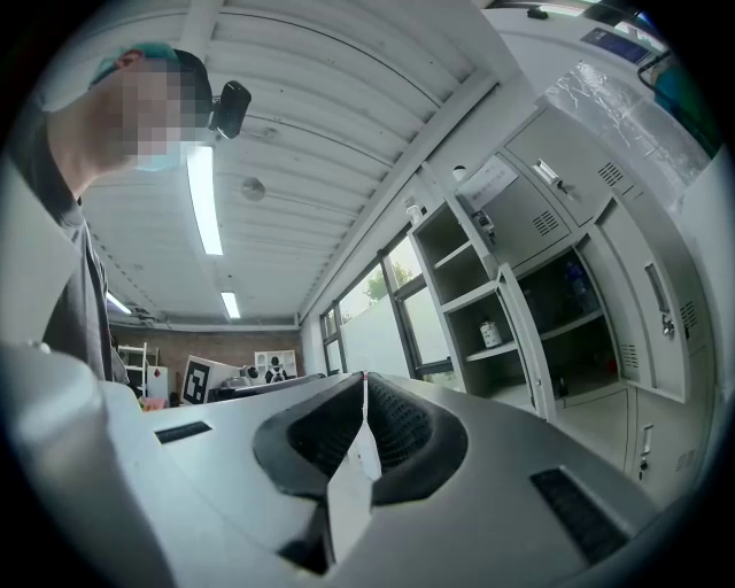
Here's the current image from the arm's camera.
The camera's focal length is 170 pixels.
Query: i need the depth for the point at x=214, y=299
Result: 2.888 meters
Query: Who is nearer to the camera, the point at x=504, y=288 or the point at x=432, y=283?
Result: the point at x=504, y=288
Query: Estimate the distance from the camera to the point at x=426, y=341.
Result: 1.652 meters
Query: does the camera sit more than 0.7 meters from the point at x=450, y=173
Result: yes
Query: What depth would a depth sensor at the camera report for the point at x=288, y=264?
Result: 2.624 meters
